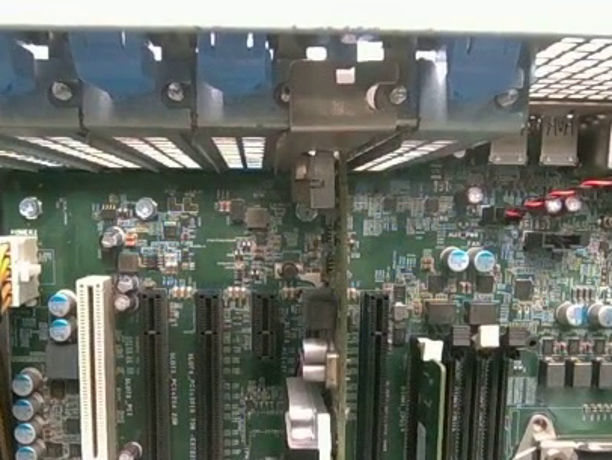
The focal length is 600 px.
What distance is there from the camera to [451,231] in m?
0.226

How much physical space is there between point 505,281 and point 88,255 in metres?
0.158

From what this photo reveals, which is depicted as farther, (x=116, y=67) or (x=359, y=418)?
(x=359, y=418)

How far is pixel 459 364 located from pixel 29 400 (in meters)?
0.162

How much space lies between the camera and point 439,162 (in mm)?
224

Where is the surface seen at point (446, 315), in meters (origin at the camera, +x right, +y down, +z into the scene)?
(0.053, 0.032, 0.222)

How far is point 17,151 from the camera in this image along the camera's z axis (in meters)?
0.149

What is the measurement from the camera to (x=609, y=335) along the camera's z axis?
9.14 inches

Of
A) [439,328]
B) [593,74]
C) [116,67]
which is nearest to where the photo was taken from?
[116,67]

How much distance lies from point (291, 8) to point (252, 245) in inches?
6.06

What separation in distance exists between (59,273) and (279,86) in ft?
0.466

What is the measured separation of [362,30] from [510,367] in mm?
188

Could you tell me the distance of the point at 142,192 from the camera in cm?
21.8

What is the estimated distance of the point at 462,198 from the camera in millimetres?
226

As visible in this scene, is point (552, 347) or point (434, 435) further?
point (552, 347)

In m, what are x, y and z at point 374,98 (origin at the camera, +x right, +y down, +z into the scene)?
(0.013, -0.024, 0.113)

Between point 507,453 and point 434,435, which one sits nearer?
point 434,435

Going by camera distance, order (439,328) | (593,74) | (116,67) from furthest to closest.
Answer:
1. (439,328)
2. (593,74)
3. (116,67)

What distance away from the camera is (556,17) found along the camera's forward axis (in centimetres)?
7.4

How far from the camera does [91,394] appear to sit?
206mm

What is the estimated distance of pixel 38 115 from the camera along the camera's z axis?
109mm

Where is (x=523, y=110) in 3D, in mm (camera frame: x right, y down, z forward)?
(41, -22, 116)
